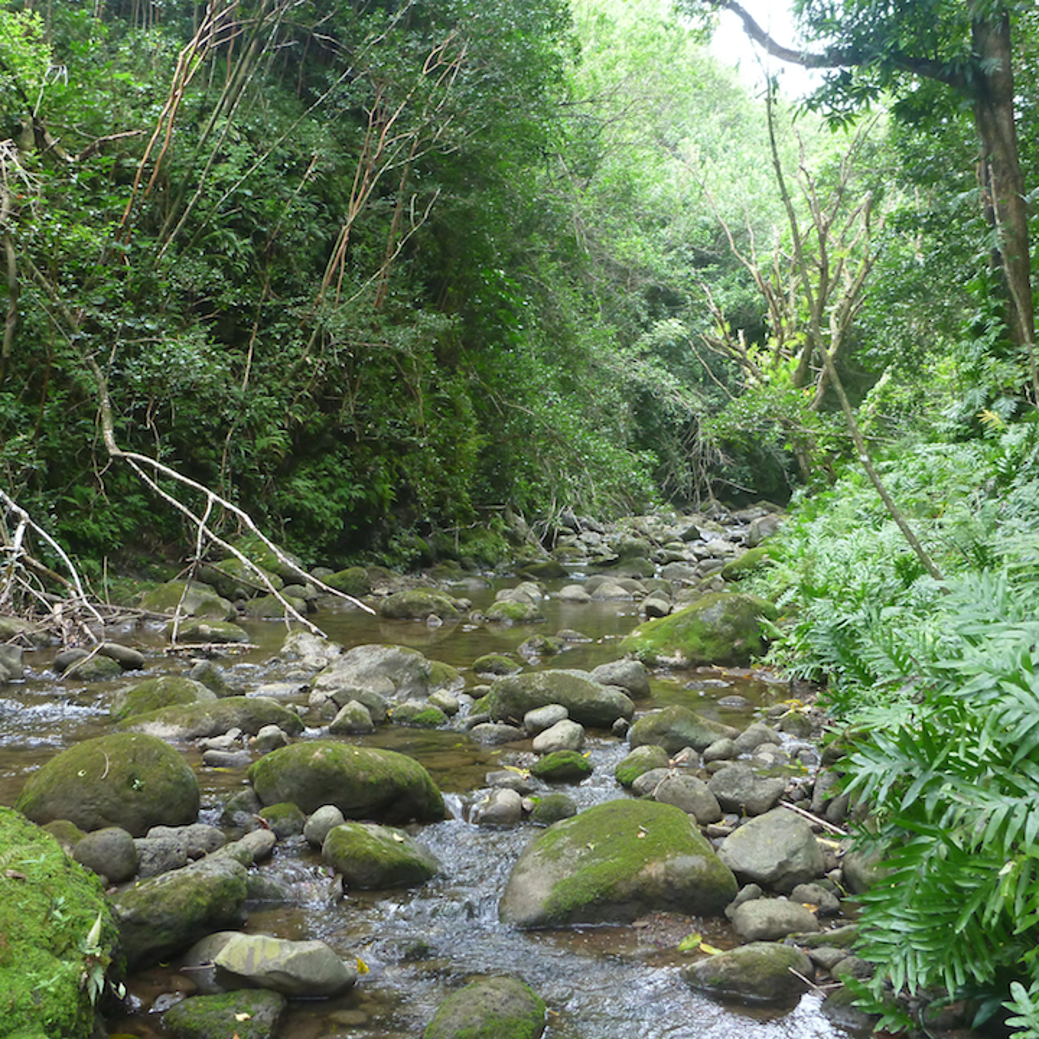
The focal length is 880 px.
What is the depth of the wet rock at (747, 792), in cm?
413.7
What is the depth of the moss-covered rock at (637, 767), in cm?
460.9
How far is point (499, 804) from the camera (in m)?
4.078
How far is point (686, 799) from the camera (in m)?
4.082
